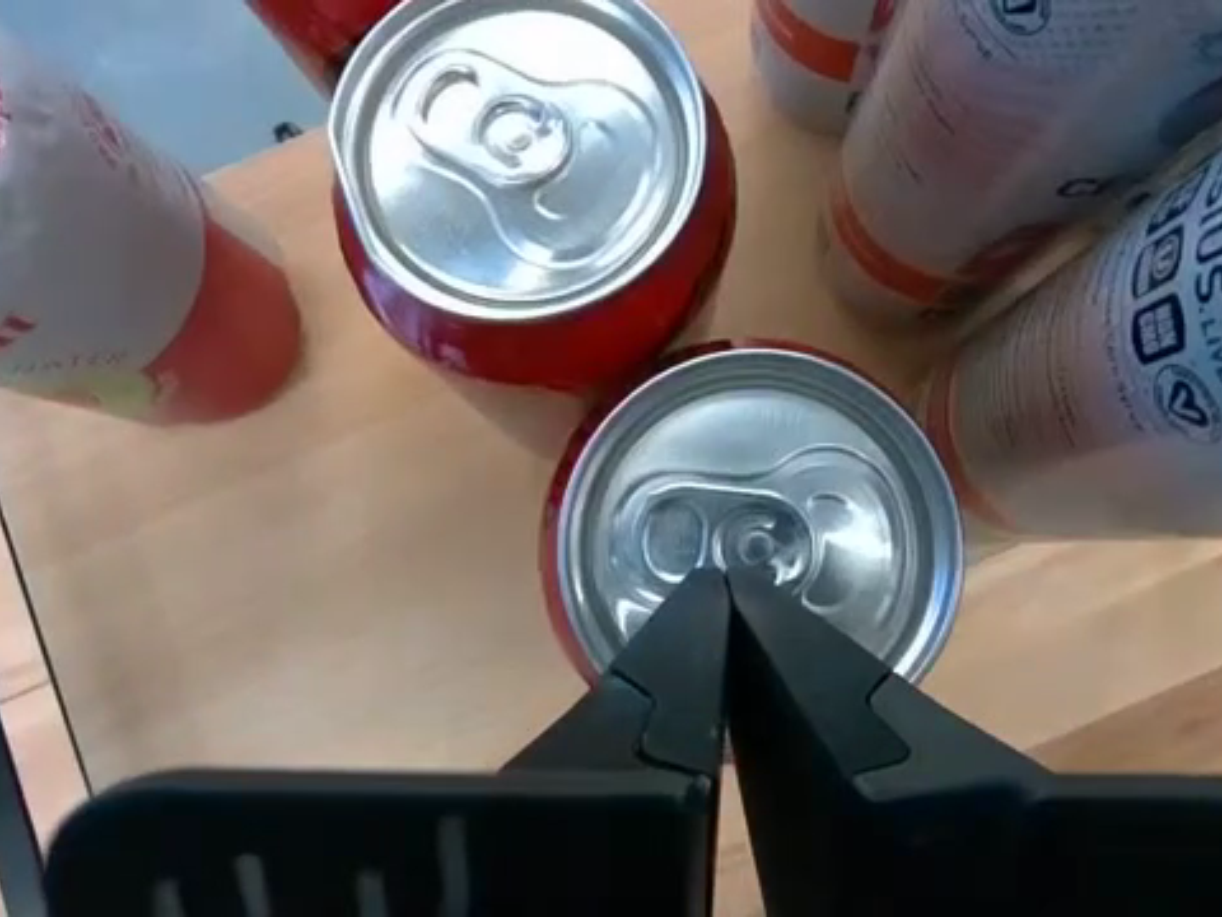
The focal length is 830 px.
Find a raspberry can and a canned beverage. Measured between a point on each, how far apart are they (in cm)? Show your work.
Raspberry can: at (1037, 98), depth ≈ 11.8 cm
Canned beverage: at (47, 271), depth ≈ 14.5 cm
Difference across the image ≈ 16.4 cm
Depth difference = 14.5 − 11.8 = 2.7 cm
Distance = √(difference across the image² + depth difference²) = √(16.4² + 2.7²) = 16.6 cm
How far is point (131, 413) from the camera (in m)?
0.207
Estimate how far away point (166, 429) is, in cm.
24.1
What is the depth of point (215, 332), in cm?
19.7
